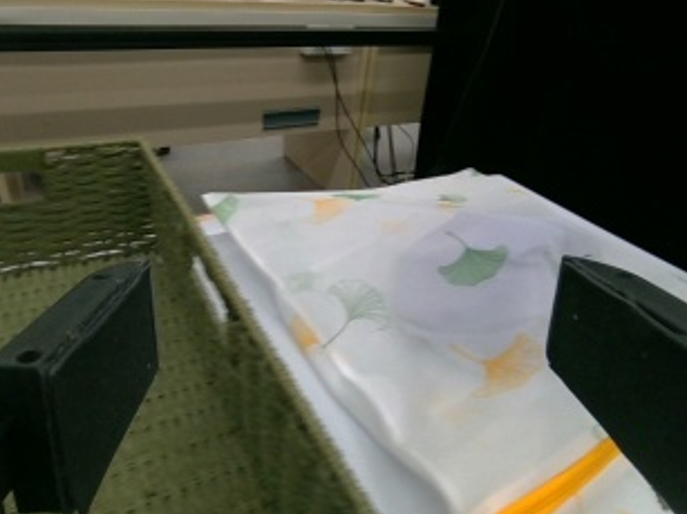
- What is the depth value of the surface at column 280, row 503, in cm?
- ~24 cm.
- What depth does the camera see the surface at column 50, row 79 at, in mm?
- ~1203 mm.
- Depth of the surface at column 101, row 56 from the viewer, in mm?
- ~1241 mm.
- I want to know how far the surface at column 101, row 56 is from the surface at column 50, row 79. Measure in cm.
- ~14 cm.
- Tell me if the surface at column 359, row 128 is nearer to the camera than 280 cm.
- Yep.
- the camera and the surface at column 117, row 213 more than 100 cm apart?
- Nope.
